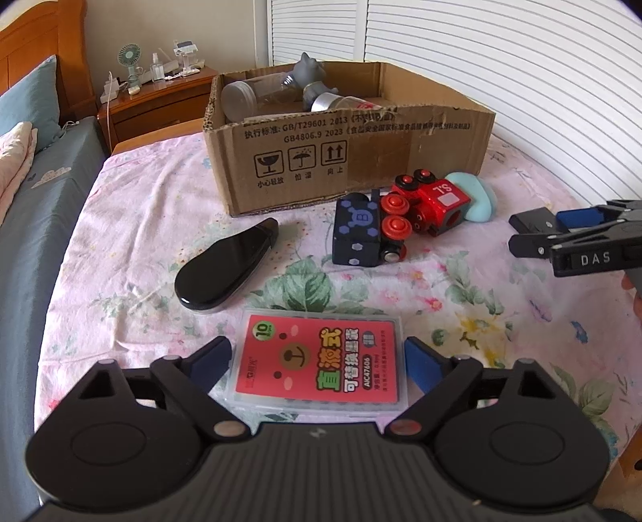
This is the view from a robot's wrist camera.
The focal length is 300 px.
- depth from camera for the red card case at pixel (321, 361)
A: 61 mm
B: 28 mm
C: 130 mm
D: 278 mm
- C
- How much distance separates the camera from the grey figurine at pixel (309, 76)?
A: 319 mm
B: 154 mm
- A
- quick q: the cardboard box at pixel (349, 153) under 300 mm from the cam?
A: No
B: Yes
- B
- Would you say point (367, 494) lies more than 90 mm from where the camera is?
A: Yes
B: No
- B
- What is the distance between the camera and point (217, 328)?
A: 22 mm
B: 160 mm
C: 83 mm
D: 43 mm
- B
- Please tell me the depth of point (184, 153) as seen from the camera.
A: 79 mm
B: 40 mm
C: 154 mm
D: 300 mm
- D
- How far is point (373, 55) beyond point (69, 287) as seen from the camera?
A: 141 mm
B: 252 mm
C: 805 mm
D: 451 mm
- D
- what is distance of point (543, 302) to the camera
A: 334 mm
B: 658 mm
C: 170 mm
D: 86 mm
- C
